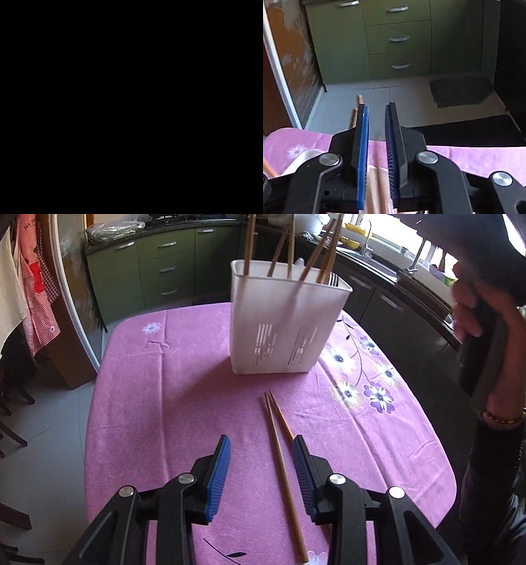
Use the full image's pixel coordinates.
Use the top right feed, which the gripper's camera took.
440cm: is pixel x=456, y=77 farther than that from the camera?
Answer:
No
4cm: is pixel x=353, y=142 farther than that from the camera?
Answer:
Yes
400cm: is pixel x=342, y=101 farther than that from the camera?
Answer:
No
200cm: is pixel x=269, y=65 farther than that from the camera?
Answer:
No
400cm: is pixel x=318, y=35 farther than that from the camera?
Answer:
No
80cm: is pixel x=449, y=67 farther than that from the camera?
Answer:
Yes
